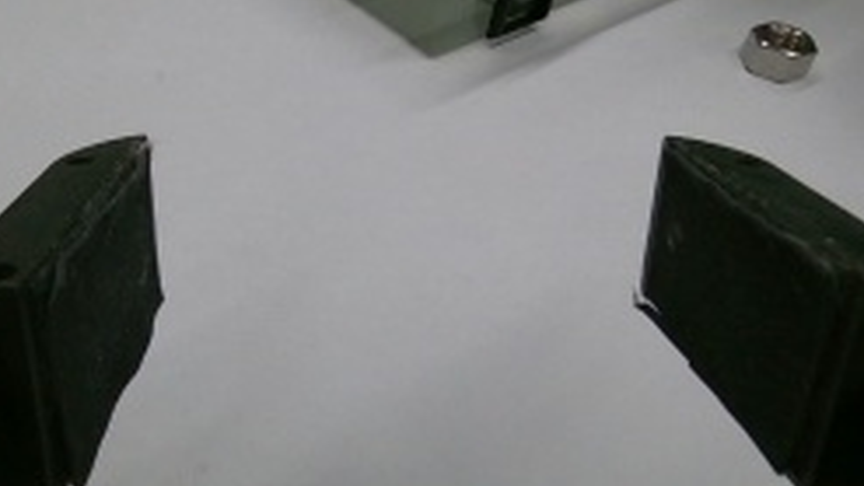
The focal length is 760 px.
> The nut at x=774, y=54: how wide, in m? A rough figure will do.
0.02 metres
> Report the depth value at the nut at x=774, y=54. Report lengths in m. A rough figure will do.
0.27 metres
